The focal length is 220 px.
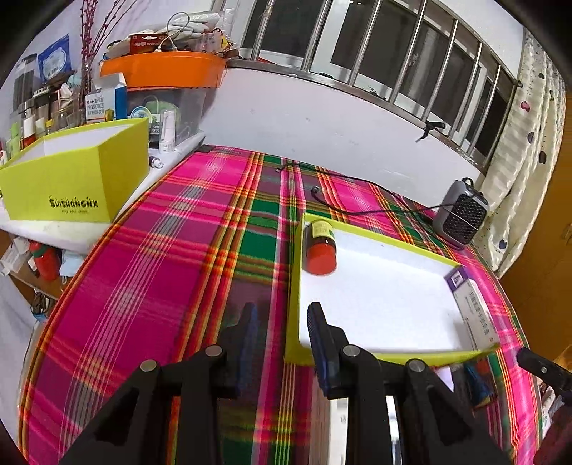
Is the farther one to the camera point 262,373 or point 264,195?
point 264,195

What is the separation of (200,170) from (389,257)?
0.324 meters

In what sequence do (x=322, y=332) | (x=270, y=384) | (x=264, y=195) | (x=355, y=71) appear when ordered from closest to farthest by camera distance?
(x=322, y=332), (x=270, y=384), (x=264, y=195), (x=355, y=71)

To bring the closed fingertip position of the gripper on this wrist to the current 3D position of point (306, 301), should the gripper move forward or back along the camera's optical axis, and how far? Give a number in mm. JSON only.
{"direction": "forward", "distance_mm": 60}

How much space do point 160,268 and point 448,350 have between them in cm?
31.4

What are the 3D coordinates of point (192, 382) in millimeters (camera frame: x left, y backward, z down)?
(30, -59, 44)

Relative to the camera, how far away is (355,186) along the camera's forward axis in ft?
1.429

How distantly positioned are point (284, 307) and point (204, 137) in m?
0.585

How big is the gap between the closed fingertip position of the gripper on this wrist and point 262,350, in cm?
4.7

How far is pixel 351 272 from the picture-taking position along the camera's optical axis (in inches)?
9.05

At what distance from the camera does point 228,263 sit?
0.669ft

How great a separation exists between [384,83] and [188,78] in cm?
58.5

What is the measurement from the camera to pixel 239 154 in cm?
42.4

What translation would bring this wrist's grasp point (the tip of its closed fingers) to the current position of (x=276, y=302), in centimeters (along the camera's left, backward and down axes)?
(0.6, -5.5, 0.9)

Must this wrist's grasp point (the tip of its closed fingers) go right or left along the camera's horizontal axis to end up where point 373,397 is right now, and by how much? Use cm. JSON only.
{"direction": "right", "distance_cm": 2.8}

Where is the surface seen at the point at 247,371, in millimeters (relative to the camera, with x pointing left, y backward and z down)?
(14, -76, 47)

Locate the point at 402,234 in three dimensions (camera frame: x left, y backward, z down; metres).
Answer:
(-0.203, -0.337, -0.028)

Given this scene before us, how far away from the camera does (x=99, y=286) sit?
0.143 meters

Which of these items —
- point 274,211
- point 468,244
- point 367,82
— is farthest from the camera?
point 367,82

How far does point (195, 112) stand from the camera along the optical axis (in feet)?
1.422

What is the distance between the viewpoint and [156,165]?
312 mm

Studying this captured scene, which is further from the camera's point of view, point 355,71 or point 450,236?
point 355,71

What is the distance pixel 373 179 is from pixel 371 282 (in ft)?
1.786

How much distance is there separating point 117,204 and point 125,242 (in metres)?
0.067

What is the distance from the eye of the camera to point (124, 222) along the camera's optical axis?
202 mm

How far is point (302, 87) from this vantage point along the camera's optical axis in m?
0.475

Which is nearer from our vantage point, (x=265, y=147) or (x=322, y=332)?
(x=322, y=332)
